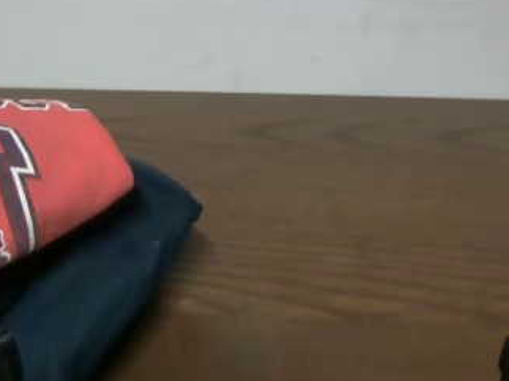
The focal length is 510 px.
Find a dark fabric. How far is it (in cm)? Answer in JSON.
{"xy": [76, 307], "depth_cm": 24.7}
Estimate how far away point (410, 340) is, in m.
0.31
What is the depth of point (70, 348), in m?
0.23
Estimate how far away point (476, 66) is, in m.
0.59
